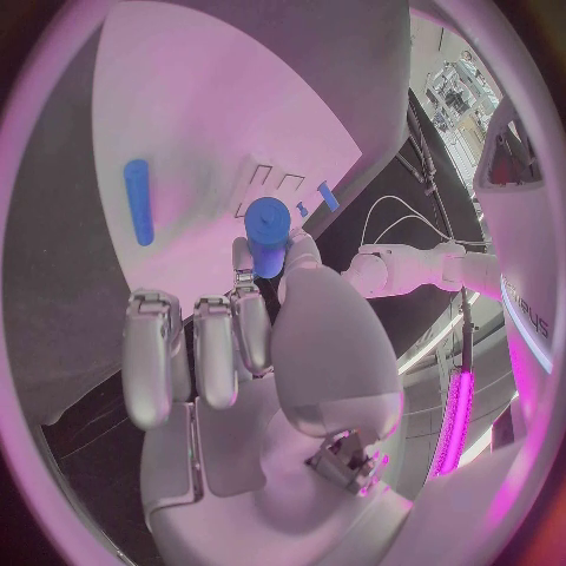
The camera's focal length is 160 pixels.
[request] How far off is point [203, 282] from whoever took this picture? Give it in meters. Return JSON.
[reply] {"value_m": 0.256}
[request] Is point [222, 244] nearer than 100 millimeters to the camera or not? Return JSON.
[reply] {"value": false}
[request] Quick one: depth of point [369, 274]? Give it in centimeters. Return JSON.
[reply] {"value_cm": 33.1}
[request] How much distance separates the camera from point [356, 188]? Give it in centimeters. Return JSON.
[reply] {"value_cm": 48.4}
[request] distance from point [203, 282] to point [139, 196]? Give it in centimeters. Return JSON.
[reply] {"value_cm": 20.2}
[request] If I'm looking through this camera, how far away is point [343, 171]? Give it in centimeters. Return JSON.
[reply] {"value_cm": 28.4}
